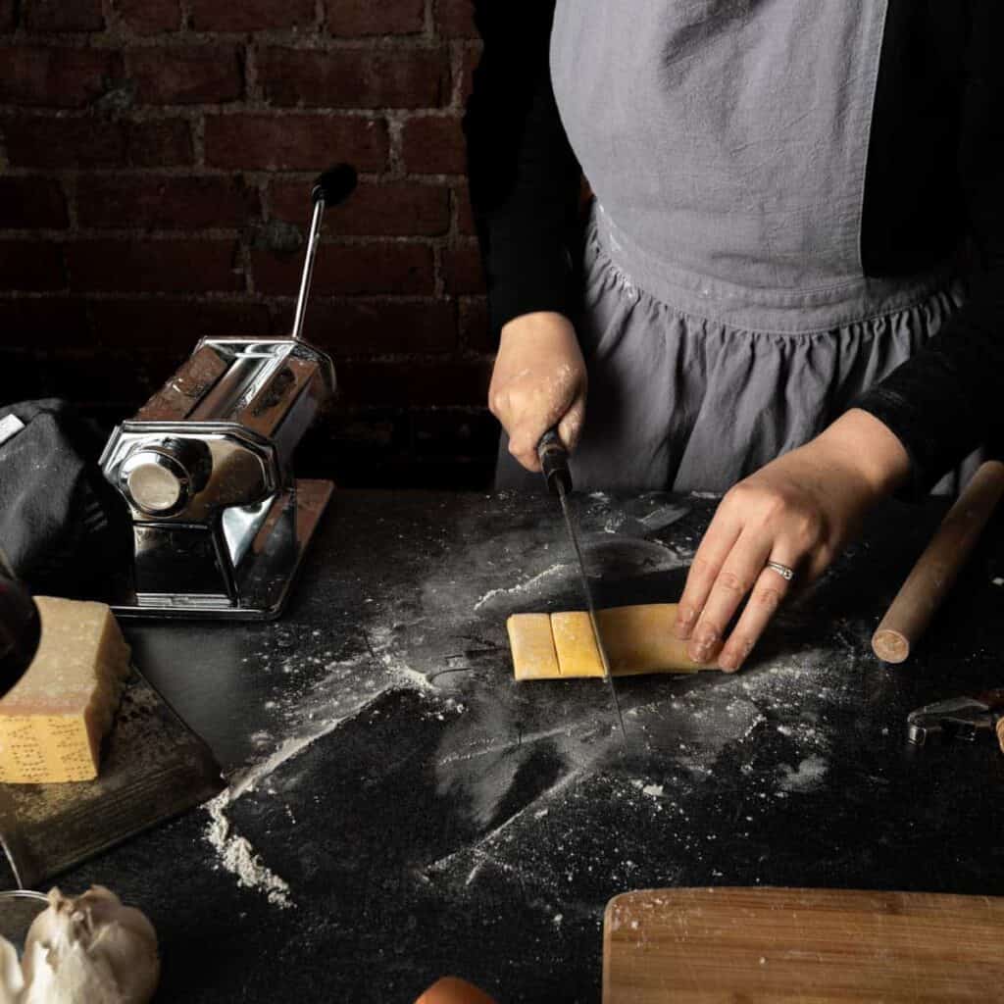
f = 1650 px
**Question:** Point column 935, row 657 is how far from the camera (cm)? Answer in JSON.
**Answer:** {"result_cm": 116.1}

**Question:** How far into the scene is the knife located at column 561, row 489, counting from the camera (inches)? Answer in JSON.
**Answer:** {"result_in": 47.8}

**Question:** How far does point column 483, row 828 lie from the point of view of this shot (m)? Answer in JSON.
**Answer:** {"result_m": 1.038}

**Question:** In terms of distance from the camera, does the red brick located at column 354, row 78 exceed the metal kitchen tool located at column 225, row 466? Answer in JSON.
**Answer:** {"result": true}

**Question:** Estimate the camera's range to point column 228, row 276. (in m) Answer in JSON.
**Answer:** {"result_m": 1.830}

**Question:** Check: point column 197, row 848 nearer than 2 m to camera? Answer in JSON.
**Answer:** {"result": true}

